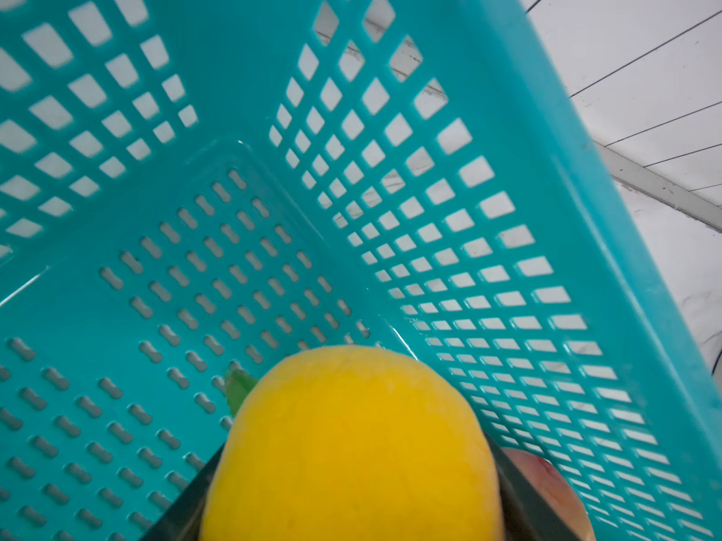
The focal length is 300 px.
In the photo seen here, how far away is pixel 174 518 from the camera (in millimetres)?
63

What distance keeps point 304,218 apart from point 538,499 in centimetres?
12.4

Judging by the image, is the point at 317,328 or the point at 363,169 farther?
the point at 317,328

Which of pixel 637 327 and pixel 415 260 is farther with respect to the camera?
pixel 415 260

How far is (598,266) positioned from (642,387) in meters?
0.045

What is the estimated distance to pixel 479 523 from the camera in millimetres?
61

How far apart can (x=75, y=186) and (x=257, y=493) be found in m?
0.108

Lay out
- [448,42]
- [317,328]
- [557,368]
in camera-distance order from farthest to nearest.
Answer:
[317,328] > [557,368] > [448,42]

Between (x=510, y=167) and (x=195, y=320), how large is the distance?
13.0 cm

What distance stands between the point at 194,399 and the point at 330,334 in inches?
2.56

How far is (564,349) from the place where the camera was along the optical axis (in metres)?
0.102

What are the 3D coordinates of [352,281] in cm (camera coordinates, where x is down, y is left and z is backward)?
(0.6, 0.4, -15.4)

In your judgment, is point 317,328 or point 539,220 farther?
point 317,328

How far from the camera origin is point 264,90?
4.25 inches

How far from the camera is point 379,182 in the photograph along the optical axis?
0.104 meters

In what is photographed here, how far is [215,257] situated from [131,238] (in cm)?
3.2

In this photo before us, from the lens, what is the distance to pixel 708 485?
0.333 feet

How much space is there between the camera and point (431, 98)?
0.079m

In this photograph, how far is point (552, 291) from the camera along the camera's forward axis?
91mm

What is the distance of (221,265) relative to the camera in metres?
0.135

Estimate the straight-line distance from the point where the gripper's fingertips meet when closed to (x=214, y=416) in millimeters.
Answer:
74

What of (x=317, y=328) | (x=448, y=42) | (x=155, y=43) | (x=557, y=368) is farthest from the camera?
(x=317, y=328)

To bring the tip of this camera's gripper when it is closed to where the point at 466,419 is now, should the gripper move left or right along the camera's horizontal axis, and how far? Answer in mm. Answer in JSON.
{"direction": "right", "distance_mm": 26}

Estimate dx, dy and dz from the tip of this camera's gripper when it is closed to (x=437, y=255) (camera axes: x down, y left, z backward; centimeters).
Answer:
(-5.6, -2.9, -1.7)

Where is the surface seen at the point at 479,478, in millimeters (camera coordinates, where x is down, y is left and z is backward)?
(42, -25, -66)

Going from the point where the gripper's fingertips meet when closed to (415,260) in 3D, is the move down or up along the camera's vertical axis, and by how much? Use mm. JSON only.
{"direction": "up", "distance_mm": 55}

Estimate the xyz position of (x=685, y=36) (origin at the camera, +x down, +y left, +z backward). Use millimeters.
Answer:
(-120, -176, -168)
